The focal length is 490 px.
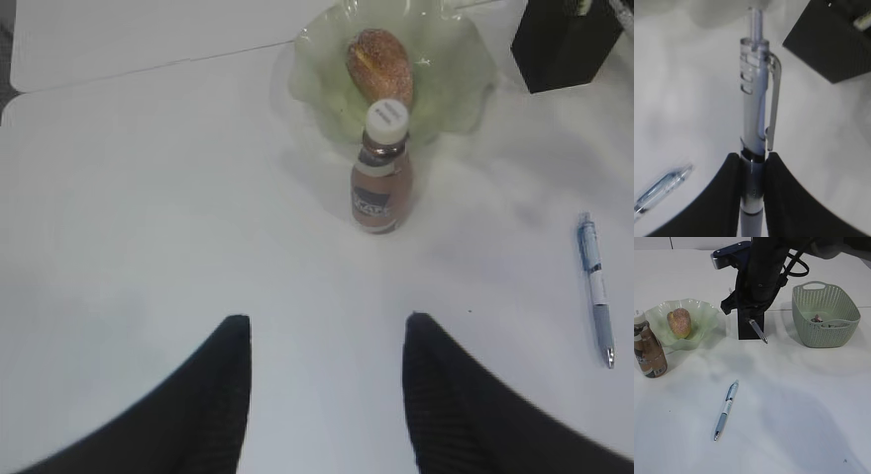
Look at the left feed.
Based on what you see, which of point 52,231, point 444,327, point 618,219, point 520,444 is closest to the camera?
point 520,444

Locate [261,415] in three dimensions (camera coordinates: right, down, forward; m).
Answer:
(-0.050, 0.173, 0.437)

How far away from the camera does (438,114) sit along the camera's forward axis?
0.55 metres

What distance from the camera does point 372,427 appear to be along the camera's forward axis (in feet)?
1.39

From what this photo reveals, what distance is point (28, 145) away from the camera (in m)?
0.58

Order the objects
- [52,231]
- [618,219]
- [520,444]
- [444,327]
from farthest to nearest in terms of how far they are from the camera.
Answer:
[52,231] → [618,219] → [444,327] → [520,444]

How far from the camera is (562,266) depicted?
18.61 inches

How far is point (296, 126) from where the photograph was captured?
0.57m

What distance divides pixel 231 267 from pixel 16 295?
22.3cm

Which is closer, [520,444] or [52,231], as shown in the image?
[520,444]

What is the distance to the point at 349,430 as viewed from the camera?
0.43 meters

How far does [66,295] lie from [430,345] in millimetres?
490

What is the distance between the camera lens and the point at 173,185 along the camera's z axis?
546mm

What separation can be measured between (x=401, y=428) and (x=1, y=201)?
1.611 feet

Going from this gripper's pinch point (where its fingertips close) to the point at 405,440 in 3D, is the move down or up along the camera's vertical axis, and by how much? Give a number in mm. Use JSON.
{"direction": "down", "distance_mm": 156}

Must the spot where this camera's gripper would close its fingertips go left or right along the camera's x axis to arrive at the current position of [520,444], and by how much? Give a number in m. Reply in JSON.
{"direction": "right", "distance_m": 0.026}

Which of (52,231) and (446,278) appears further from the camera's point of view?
(52,231)

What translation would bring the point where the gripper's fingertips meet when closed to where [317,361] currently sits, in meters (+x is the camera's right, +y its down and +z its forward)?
(-0.002, 0.098, 0.332)

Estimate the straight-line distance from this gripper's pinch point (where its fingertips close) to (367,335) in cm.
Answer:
35.0

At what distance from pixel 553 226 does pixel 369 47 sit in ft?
0.88

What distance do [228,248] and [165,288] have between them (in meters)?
0.07

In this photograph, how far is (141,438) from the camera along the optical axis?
6.9cm

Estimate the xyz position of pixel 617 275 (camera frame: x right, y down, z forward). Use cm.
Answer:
(28.4, 5.2, 46.5)

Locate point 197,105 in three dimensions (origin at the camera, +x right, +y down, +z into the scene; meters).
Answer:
(-0.145, -0.141, 0.590)

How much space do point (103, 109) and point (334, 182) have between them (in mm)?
302

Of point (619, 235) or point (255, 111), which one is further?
point (255, 111)

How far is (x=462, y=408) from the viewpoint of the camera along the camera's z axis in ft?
0.26
